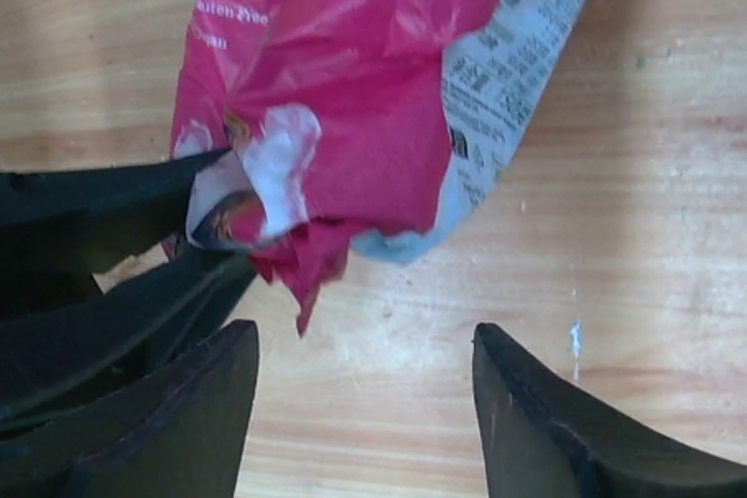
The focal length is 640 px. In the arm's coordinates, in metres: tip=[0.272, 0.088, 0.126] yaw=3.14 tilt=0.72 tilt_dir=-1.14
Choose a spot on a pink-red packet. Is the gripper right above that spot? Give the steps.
Pink-red packet: pixel (385, 13)
Spot straight below the gripper: (472, 246)
Error right in the picture ≈ 0.000 m
Error up in the picture ≈ 0.075 m
Picture right, in the arm's axes = (cos(yaw), sin(yaw)) = (cos(3.14), sin(3.14)) = (-1.000, 0.002)
Picture up, in the arm's axes = (-sin(yaw), cos(yaw)) = (-0.002, -1.000)
Move = error right × picture right + error up × picture up = 0.000 × (-1.000, 0.002) + 0.075 × (-0.002, -1.000) = (0.000, -0.075) m
Target = tip + move = (0.272, 0.088) + (0.000, -0.075) = (0.272, 0.013) m
Length of the move = √(0.000² + (-0.075)²) = 0.075 m
Lined up (within 0.02 m)? 0.075 ≥ 0.02, so no
